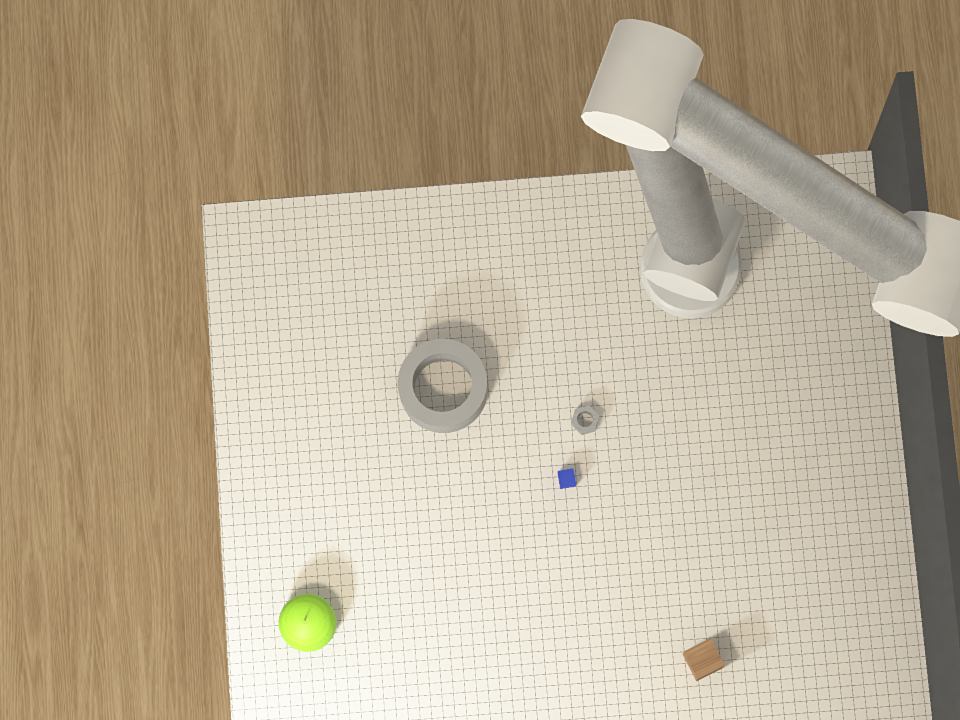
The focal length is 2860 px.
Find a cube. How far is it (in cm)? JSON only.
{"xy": [703, 659], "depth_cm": 355.3}
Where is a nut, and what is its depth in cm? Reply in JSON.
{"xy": [591, 414], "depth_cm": 364.4}
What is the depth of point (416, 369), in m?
3.635
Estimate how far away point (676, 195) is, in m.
3.242
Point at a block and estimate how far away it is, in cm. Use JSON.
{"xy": [566, 478], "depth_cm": 362.2}
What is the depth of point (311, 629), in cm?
354.8
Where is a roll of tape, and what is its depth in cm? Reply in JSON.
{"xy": [431, 356], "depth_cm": 363.8}
